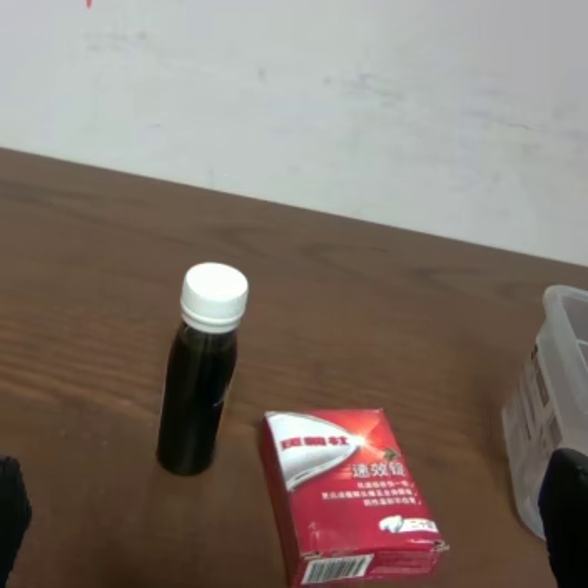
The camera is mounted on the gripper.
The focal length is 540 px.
Query: how far is the red carton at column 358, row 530 away from the gripper tips
Result: 17.1 cm
Query: Please check if the fingers are aligned to the bottle within 5 cm. (yes/no)
Result: no
Query: The bottle: how far in front of the fingers, along the direction the hand points?
Result: 13.9 cm
